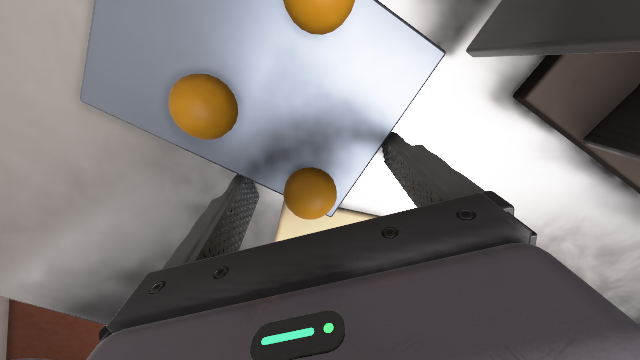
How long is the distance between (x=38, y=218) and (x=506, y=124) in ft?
1.215

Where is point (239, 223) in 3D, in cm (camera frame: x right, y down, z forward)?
(-4.8, 2.6, 14.6)

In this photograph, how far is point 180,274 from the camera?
0.251 ft

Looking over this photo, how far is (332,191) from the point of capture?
157 millimetres

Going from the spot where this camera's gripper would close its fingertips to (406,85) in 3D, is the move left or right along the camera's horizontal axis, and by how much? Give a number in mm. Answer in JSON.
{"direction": "right", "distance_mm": 52}

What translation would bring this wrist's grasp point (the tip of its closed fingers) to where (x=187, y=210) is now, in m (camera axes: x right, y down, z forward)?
(-0.106, 0.035, 0.013)

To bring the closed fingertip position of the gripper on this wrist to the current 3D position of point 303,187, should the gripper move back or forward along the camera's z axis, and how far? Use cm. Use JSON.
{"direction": "back", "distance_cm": 3.6}

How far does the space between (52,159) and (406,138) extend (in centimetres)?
25.8

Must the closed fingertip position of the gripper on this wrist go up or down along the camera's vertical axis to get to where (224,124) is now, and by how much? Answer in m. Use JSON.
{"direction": "up", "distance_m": 0.021}

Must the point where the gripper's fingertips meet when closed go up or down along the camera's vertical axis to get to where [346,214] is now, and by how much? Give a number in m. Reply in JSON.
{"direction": "down", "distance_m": 0.038}

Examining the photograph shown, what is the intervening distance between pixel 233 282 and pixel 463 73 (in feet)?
0.588

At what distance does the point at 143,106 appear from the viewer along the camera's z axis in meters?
0.142

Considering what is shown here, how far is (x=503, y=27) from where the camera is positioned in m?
0.119

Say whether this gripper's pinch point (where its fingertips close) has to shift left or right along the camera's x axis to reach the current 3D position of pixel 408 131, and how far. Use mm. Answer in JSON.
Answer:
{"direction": "right", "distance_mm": 66}

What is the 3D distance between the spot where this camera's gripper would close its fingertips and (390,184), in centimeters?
6.0

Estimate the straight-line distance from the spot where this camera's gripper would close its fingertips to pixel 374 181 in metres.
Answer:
0.047

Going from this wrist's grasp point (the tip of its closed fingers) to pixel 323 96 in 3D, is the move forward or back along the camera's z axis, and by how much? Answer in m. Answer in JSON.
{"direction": "back", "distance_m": 0.043}

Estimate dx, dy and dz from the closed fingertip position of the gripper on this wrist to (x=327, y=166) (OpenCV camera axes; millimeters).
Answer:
(7, 1, -24)

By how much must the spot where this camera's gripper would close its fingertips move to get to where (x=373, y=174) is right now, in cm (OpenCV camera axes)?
(4.4, 0.6, 0.4)

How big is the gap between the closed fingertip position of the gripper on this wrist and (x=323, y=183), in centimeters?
3.5
